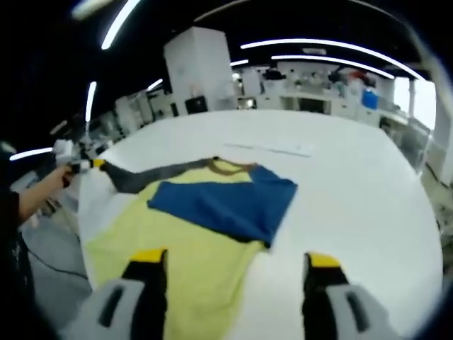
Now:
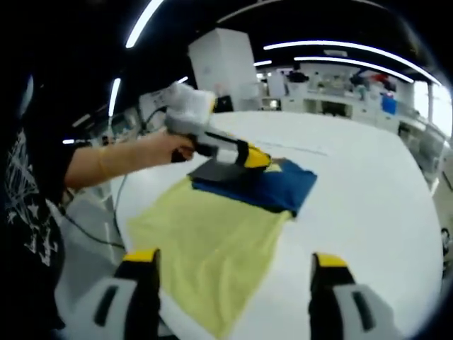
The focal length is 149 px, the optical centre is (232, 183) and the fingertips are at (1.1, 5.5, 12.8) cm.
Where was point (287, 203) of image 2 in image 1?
[258, 229]
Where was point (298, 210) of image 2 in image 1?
[273, 236]
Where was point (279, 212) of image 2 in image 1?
[248, 240]
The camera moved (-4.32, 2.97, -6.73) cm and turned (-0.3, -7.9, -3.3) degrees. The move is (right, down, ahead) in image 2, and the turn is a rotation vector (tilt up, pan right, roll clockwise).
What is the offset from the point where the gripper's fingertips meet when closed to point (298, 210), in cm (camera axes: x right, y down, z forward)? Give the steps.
In image 1: (273, 236)
Lens distortion: small
Without the rotation = (273, 236) rotated by (0.3, 7.9, 3.3) degrees = (293, 241)
Disparity in y = 241 - 210 = 31 px
Pixels from centre = 241 - 183 = 58 px
Depth = (focal length * move down - pixels from centre * move ahead) / disparity = (149 * 2.97 - 58 * (-6.73)) / 31 = (442.53 - (-390.34)) / 31 = 832.87 / 31 = 26.9 cm
Right of the camera: about 12.9 cm
Down from the camera: about 5.2 cm
Offset = (right, down, depth) - fingertips = (12.9, 5.2, 26.9) - (1.1, 5.5, 12.8) = (11.8, -0.3, 14.1) cm
Between the fingers? no
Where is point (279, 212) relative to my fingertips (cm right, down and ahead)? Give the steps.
In image 1: (248, 240)
Lens distortion: small
Without the rotation = (248, 240) rotated by (0.3, 7.9, 3.3) degrees = (266, 242)
Disparity in y = 242 - 212 = 30 px
Pixels from centre = 242 - 183 = 59 px
Depth = (focal length * move down - pixels from centre * move ahead) / disparity = (149 * 2.97 - 59 * (-6.73)) / 30 = (442.53 - (-397.07)) / 30 = 839.6 / 30 = 28.0 cm
Right of the camera: about 9.2 cm
Down from the camera: about 5.8 cm
Offset = (right, down, depth) - fingertips = (9.2, 5.8, 28.0) - (1.1, 5.5, 12.8) = (8.1, 0.3, 15.2) cm
Between the fingers? no
